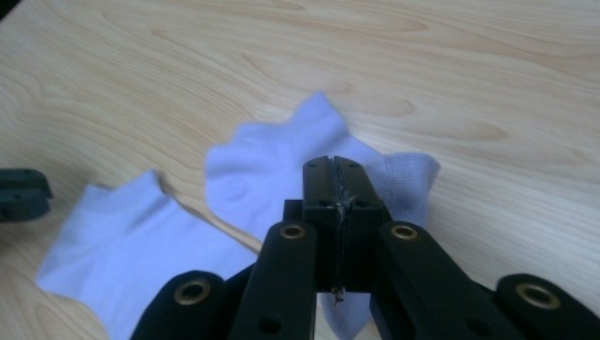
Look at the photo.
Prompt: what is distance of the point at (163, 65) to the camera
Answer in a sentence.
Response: The depth of the point at (163, 65) is 26.8 cm.

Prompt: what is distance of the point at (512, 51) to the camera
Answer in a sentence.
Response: The depth of the point at (512, 51) is 18.3 cm.

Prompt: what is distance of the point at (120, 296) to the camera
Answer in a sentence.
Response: The depth of the point at (120, 296) is 18.5 cm.

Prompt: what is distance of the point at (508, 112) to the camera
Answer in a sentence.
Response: The depth of the point at (508, 112) is 16.9 cm.

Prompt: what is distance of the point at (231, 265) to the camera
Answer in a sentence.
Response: The depth of the point at (231, 265) is 17.2 cm.

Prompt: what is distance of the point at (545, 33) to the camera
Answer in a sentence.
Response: The depth of the point at (545, 33) is 18.1 cm.

